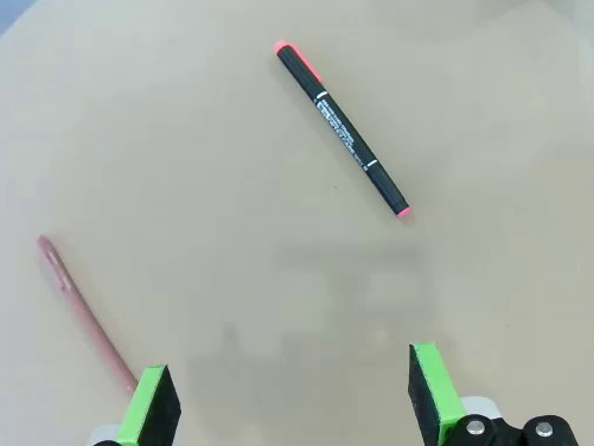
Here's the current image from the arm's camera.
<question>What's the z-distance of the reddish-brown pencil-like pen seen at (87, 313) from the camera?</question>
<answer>Looks like 264 millimetres.</answer>
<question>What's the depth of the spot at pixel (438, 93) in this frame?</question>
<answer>Close to 257 millimetres.</answer>
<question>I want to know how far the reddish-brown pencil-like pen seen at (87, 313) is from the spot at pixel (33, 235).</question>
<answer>Looks like 78 millimetres.</answer>
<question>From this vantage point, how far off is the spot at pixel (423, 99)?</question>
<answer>257 millimetres.</answer>
